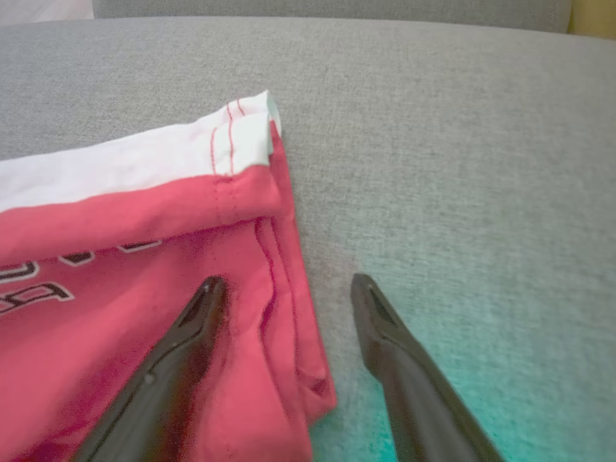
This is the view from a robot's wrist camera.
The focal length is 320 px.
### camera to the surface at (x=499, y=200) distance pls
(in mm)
142 mm

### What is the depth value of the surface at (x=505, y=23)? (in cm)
33.7 cm

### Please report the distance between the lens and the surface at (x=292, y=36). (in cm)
21.6 cm

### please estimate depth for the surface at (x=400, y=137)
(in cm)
16.3 cm

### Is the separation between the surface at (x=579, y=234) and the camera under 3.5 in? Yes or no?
No

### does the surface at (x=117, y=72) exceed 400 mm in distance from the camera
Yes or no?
No

